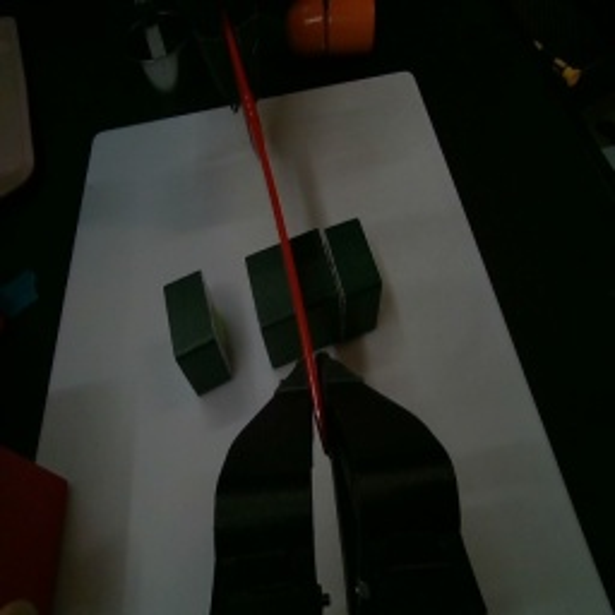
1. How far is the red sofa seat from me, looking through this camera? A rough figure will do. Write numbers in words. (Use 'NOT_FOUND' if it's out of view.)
NOT_FOUND
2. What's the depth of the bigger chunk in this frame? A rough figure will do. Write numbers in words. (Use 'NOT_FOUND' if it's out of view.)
Six inches
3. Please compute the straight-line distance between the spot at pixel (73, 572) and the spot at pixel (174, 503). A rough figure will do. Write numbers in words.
Two inches
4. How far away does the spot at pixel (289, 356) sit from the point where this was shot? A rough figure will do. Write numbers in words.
Seven inches
